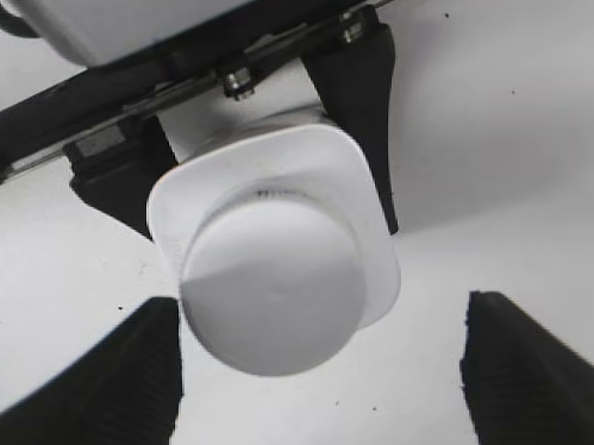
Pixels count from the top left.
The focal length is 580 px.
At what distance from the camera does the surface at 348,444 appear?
26.3 cm

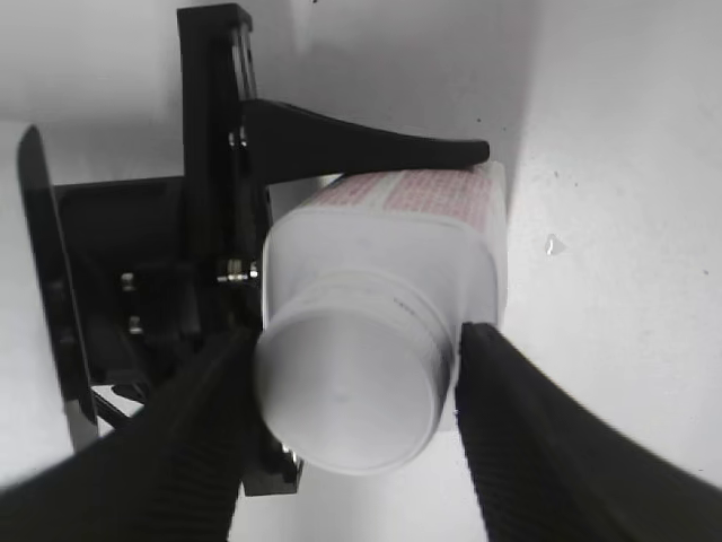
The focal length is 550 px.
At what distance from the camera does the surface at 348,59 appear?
20.0 cm

